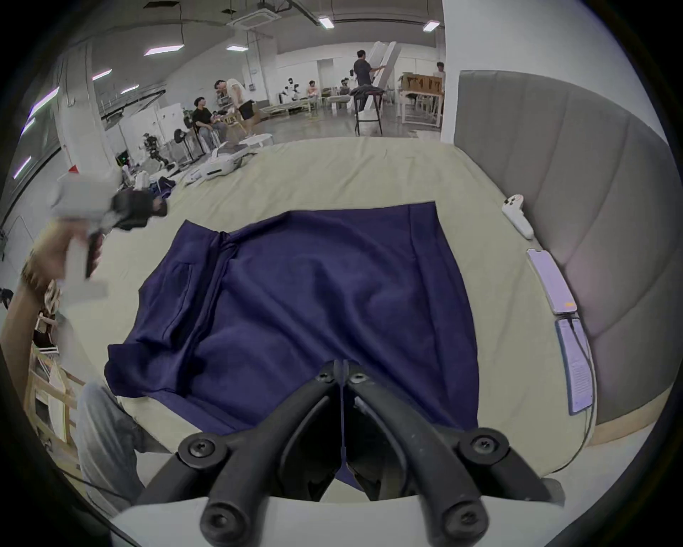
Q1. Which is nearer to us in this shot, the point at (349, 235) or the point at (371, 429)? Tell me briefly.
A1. That would be the point at (371, 429).

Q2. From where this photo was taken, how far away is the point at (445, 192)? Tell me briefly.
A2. 425 mm from the camera.

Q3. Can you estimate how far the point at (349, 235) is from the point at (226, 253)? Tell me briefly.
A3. ~221 mm

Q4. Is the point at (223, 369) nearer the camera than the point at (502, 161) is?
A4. yep

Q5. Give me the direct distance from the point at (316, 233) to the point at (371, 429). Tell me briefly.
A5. About 314 mm apart.

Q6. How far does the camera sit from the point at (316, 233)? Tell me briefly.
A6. 344 mm.

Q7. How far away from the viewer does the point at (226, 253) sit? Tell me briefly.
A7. 326 mm, roughly.

